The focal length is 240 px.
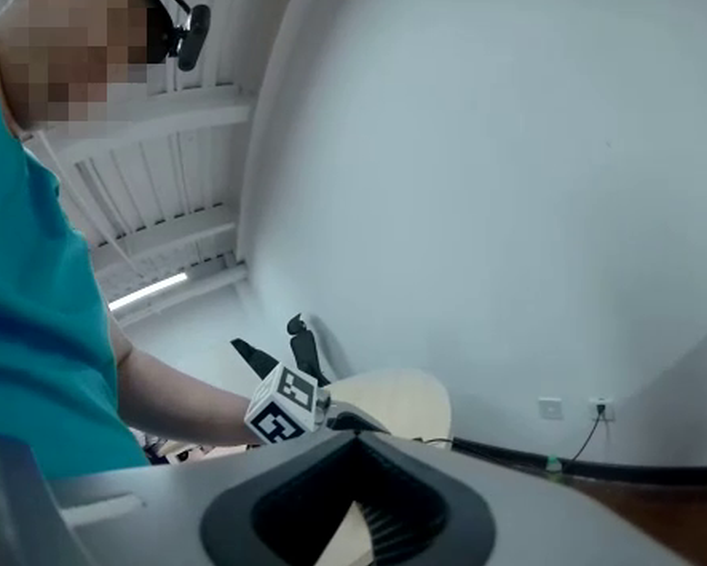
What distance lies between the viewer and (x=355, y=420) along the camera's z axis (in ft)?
0.984

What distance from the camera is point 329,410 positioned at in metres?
0.297

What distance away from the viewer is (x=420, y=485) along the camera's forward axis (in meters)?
0.057

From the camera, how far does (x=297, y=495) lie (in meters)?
0.059

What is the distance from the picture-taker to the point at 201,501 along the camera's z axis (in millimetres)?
41

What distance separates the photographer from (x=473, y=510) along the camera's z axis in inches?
1.64

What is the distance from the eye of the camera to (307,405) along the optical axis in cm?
26.9

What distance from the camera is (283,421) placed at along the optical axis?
24.3 cm
